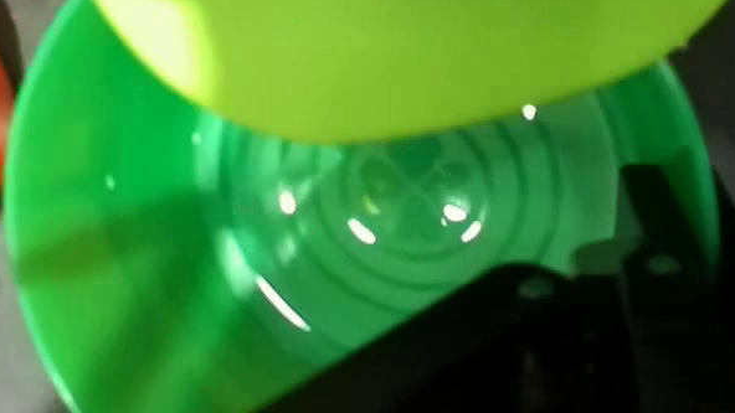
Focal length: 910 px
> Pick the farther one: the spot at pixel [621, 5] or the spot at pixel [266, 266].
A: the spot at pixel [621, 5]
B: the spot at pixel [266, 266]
B
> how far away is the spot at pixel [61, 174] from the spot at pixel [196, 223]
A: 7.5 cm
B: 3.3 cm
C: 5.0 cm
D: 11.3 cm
B
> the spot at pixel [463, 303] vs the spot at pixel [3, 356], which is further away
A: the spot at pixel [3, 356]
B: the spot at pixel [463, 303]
A
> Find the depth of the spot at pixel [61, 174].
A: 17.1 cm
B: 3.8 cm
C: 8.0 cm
A
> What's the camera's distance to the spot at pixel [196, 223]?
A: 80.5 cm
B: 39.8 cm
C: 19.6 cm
C
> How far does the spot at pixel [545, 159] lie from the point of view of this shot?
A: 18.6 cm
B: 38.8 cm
A
